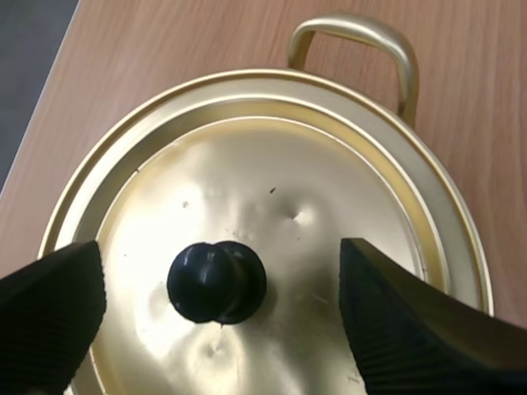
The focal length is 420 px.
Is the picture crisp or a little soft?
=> A little soft
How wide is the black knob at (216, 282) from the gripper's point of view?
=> My estimate is 2.3 cm.
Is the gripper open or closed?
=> The gripper is open, with a gap between its two fingers.
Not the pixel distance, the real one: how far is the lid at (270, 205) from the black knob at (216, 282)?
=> 4.0 cm or so.
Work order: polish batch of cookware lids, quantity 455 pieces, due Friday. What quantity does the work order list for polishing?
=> 455 pieces
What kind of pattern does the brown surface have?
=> It has a wood-grain pattern.
